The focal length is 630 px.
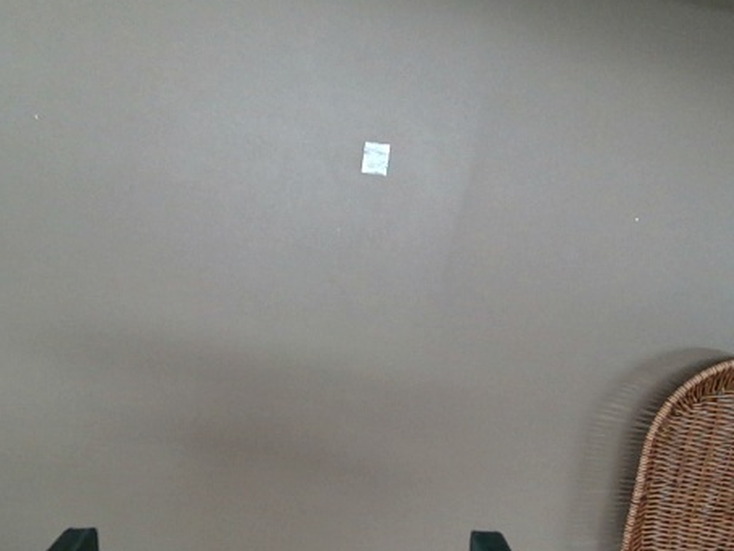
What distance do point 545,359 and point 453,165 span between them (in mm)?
208

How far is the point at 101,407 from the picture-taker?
1.910 ft

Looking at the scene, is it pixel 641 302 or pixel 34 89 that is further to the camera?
pixel 641 302

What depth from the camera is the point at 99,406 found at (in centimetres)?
58.2

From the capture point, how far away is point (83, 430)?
58.1cm

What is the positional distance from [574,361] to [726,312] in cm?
15.6

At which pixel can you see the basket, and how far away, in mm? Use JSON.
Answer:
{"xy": [731, 504], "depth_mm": 642}

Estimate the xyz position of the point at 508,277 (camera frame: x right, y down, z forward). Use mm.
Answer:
(134, 2, 611)

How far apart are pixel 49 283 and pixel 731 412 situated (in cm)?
67.6

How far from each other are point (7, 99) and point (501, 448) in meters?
0.571

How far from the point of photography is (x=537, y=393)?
2.044ft

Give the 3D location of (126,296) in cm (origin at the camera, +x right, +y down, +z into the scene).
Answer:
(-22.7, 2.0, 57.8)

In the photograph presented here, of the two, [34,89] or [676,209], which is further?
[676,209]

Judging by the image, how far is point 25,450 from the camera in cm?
57.7

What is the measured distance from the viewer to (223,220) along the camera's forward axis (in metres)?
0.581

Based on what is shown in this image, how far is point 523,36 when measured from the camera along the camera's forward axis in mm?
593

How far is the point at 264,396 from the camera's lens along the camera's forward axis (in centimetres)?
59.7
